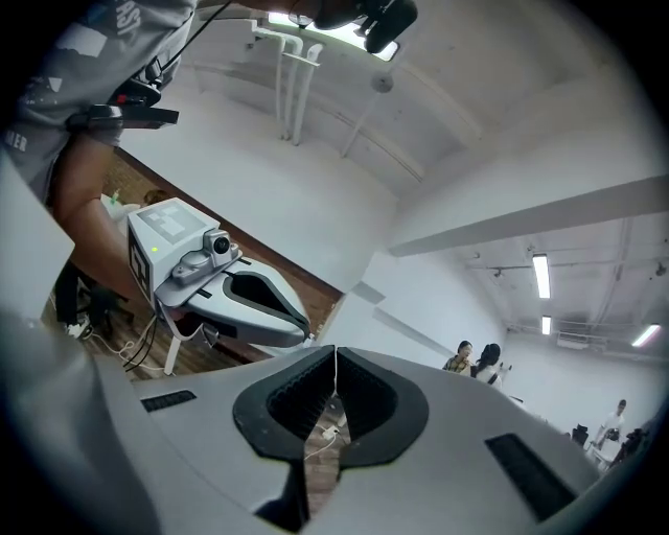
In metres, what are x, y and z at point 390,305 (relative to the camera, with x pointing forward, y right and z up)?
(2.125, 0.763, -0.467)

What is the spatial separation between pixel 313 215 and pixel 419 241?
1248 millimetres

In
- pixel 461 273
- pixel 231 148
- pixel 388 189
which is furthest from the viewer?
pixel 461 273

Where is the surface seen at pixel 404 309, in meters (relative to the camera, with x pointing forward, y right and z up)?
(2.194, 1.002, -0.553)

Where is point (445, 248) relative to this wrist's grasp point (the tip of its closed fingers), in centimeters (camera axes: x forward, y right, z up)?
(117.3, 101.5, 27.2)

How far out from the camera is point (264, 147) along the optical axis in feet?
5.633

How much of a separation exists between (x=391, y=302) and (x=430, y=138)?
2.149 metres

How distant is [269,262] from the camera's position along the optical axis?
1837 millimetres

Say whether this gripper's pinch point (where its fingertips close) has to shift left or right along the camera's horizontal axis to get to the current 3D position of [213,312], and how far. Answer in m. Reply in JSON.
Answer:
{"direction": "left", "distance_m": 0.093}

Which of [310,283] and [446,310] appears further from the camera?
[446,310]

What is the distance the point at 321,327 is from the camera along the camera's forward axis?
1997 mm

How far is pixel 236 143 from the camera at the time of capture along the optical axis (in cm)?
159.8

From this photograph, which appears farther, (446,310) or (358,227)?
(446,310)

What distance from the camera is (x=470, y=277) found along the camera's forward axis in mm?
2783

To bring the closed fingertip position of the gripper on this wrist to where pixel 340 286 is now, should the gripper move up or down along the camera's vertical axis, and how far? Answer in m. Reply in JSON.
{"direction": "down", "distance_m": 0.128}

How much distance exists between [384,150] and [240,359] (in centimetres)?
319.5

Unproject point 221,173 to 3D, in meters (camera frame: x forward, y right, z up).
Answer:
(1.548, -1.426, 1.226)

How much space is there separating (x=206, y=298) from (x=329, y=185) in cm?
219.2

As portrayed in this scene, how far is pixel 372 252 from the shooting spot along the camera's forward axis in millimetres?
1948

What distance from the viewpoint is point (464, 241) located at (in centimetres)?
107.2

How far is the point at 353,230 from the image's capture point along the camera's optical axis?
2.034m

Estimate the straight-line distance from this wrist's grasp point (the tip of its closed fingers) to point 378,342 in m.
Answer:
2.324

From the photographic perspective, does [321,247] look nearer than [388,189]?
Yes

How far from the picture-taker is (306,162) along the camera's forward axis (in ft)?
6.176

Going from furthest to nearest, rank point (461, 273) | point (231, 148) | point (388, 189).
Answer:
1. point (461, 273)
2. point (388, 189)
3. point (231, 148)

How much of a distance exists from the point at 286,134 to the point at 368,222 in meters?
1.668

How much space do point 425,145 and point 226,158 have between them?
251.3cm
